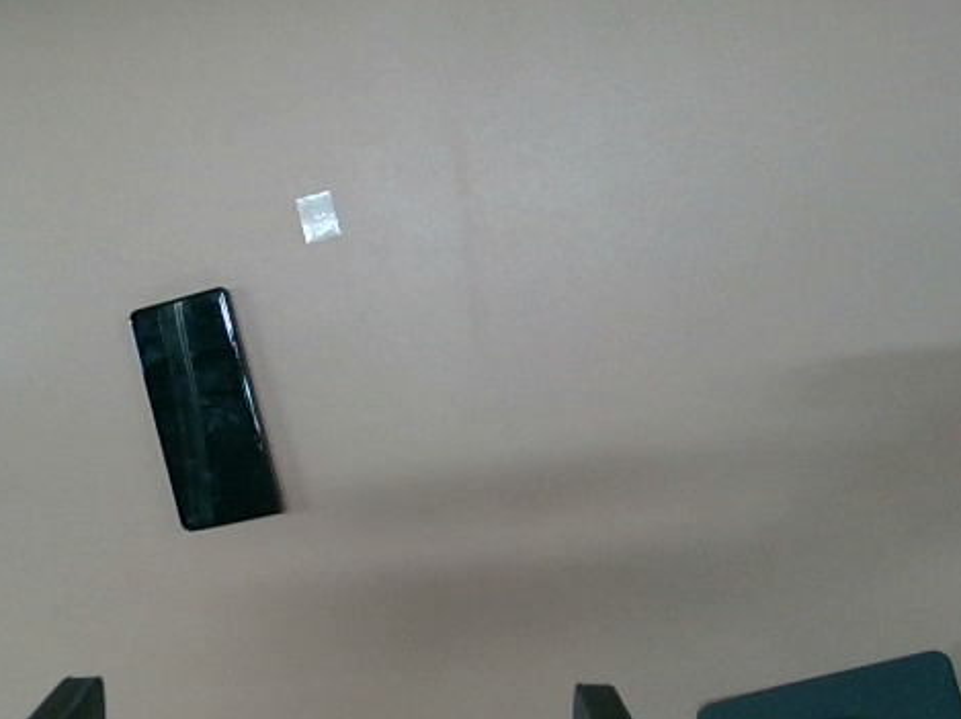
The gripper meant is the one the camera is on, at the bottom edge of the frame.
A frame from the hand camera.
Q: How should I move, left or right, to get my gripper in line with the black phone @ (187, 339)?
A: left
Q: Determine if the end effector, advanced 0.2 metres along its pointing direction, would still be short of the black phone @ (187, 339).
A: Yes.
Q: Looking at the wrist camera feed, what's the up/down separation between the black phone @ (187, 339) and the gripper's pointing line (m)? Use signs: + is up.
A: 0.071
